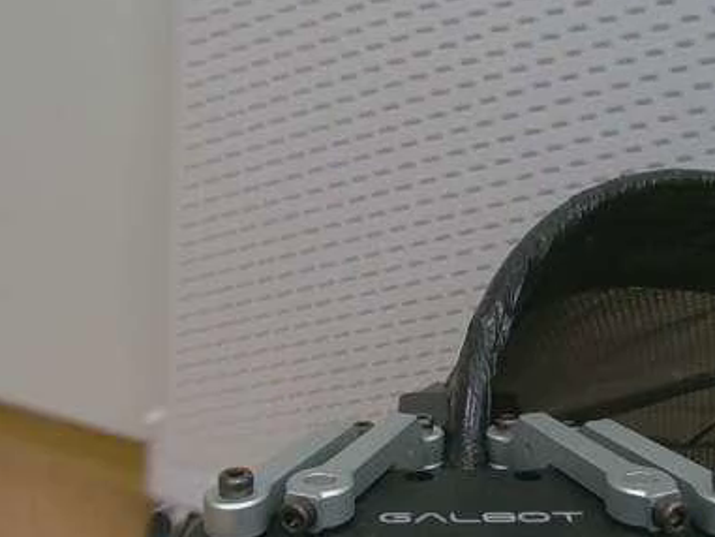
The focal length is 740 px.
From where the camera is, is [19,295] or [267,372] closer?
[267,372]

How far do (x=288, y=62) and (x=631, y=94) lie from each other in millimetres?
280

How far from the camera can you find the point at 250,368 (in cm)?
73.4

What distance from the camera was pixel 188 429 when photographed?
78.3cm

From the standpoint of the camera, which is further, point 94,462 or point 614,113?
point 94,462

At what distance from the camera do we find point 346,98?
61.7 centimetres

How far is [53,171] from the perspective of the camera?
0.782 metres

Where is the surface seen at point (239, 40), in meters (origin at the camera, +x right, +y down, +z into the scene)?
(-0.099, -0.193, 0.629)

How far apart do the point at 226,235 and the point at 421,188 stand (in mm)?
194

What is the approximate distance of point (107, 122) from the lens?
0.742 meters

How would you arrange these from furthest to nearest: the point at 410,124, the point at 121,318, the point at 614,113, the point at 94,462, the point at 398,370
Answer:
the point at 94,462 > the point at 121,318 > the point at 398,370 > the point at 410,124 > the point at 614,113

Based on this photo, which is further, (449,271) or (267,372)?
(267,372)

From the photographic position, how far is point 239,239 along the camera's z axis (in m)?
0.692

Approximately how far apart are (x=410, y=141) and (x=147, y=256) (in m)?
0.322

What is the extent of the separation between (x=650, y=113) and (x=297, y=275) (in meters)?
0.334

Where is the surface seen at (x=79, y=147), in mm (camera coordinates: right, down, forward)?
(-277, -122, 762)

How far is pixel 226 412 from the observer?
76.1 centimetres

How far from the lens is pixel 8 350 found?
34.78 inches

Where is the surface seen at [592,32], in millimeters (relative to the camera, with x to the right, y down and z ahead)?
(176, -177, 537)

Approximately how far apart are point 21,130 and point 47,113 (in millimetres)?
39

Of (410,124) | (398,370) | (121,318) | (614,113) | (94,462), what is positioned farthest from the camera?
(94,462)

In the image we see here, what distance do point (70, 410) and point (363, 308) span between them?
414mm

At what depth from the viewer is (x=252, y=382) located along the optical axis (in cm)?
73.9
